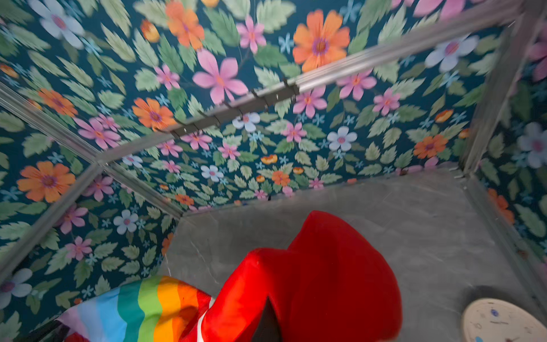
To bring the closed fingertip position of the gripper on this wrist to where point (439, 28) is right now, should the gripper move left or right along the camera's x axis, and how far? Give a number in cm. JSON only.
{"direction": "right", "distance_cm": 30.3}

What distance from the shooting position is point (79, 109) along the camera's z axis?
56.3 centimetres

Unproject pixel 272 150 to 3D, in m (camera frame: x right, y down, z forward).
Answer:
(-0.018, -0.053, 0.615)

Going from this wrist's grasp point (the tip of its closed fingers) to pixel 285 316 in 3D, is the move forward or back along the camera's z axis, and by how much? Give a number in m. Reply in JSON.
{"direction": "back", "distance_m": 0.027}

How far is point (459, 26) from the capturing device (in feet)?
1.163

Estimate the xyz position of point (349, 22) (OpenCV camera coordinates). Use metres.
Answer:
(0.135, -0.257, 0.363)

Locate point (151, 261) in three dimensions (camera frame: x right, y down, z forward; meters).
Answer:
(-0.563, 0.388, 0.850)

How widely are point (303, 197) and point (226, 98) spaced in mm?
436

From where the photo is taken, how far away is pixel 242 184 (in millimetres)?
749

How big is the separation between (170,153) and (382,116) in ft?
2.239

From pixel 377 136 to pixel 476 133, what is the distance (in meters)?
0.233

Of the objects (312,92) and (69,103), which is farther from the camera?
(69,103)

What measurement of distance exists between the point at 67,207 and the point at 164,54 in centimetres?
59.5

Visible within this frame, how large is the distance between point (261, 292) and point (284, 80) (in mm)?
442

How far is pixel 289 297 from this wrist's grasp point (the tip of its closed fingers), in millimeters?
22

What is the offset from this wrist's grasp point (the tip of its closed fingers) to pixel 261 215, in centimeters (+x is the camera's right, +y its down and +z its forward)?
(-6.7, 12.6, 67.3)

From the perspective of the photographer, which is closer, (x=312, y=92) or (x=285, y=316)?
(x=285, y=316)

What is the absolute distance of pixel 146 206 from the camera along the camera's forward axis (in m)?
0.868

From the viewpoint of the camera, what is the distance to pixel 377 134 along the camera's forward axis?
541 mm

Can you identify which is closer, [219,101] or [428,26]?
[428,26]

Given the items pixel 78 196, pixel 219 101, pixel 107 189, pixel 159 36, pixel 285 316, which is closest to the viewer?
pixel 285 316

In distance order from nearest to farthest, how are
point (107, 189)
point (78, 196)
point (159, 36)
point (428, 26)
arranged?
point (428, 26)
point (159, 36)
point (78, 196)
point (107, 189)

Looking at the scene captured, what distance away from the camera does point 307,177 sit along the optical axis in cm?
68.8

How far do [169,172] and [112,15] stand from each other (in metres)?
0.478

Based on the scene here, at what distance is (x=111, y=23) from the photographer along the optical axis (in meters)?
0.397

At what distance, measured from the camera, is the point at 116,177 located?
29.94 inches

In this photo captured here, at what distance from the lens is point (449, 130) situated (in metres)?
0.512
